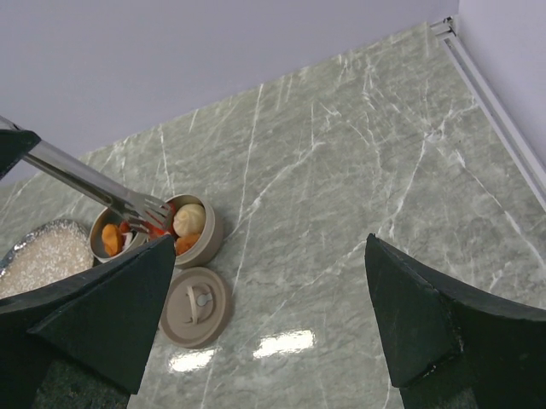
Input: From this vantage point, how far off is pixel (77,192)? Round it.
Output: Roughly 72 cm from the viewpoint.
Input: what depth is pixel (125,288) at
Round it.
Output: Looks like 10 cm.
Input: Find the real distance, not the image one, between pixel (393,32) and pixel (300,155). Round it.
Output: Best guess: 30 cm.
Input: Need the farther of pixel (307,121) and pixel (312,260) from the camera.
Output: That would be pixel (307,121).
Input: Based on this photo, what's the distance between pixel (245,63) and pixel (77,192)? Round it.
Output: About 45 cm.
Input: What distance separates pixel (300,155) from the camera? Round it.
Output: Its depth is about 57 cm.
